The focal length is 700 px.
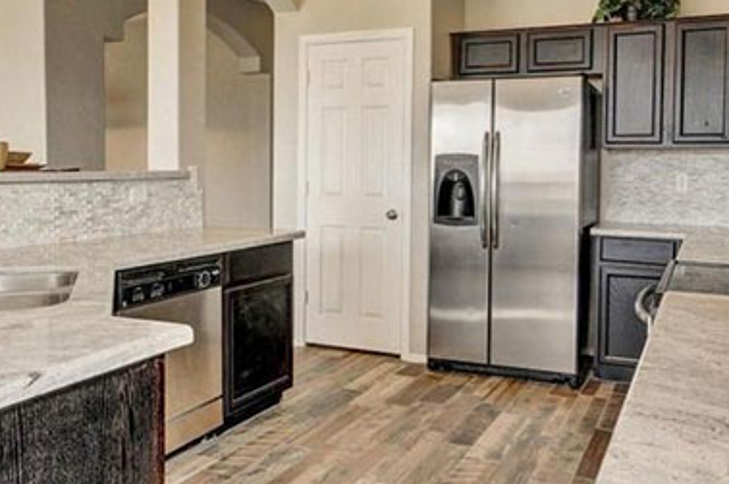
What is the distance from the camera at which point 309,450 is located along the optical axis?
318cm

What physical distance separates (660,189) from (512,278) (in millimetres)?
1190

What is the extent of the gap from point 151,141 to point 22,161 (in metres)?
0.67

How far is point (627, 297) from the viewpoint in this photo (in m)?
4.02

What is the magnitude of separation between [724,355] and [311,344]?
12.1 ft

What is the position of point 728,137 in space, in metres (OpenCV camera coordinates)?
(2.08, -0.60, 3.89)

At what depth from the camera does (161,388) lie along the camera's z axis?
1.37 metres

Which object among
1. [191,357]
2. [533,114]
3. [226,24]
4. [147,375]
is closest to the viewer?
[147,375]

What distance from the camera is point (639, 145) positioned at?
414 cm

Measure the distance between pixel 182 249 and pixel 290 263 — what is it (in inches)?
33.5

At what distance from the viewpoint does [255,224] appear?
7633mm

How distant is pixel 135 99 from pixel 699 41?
19.1 feet

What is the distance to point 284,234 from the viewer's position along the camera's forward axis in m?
3.61

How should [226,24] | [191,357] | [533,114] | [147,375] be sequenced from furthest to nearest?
[226,24] > [533,114] > [191,357] > [147,375]

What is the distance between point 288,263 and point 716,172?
8.81 ft

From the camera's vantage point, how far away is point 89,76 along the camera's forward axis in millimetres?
5548

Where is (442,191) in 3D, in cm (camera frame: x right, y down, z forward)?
(48, -32, 424)

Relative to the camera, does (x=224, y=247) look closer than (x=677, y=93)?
Yes

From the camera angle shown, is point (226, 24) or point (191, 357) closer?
point (191, 357)

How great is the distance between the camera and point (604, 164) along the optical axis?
453 cm

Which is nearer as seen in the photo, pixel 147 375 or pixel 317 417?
pixel 147 375

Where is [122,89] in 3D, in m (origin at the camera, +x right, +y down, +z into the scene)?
(-2.62, -1.68, 7.59)

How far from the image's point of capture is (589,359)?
4217 millimetres
